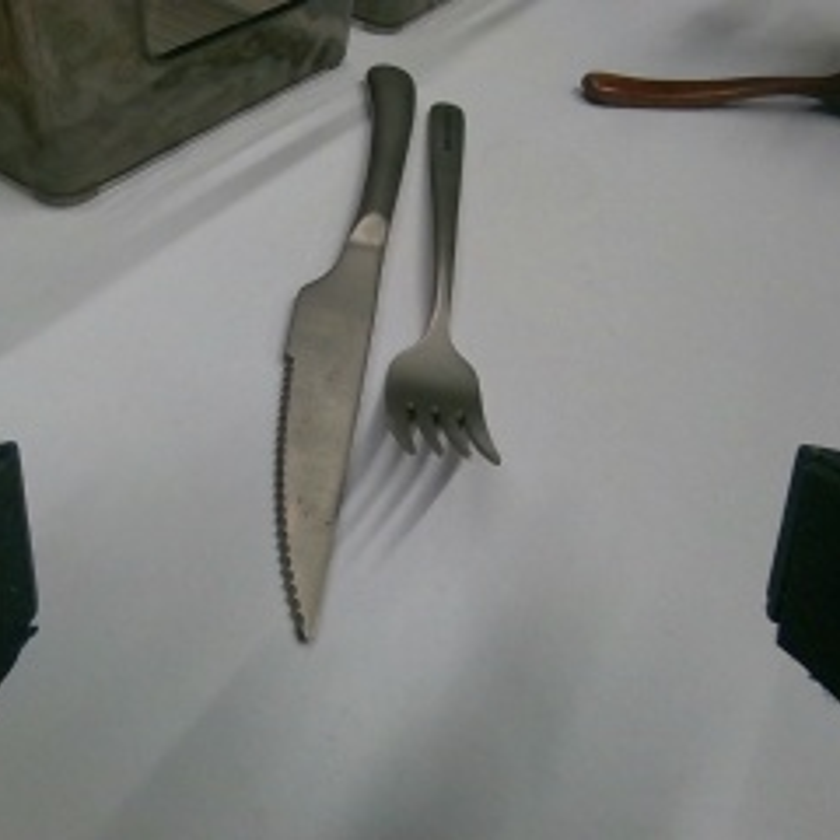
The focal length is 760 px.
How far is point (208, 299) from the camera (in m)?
0.199
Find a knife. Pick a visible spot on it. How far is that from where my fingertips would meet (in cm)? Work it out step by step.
Where the fingertips would meet: at (397, 470), depth ≈ 11.4 cm
Knife: at (330, 330), depth ≈ 19.3 cm
Forward = object depth − fingertip depth = 19.3 − 11.4 = 7.9 cm
Right of the fingertips ≈ -1.0 cm
Down from the fingertips ≈ -3.0 cm
Straight-line distance = √(forward² + right² + down²) = √(7.9² + (-1.0)² + (-3.0)²) = 8.5 cm
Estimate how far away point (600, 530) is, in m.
0.167
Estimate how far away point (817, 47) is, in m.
0.375
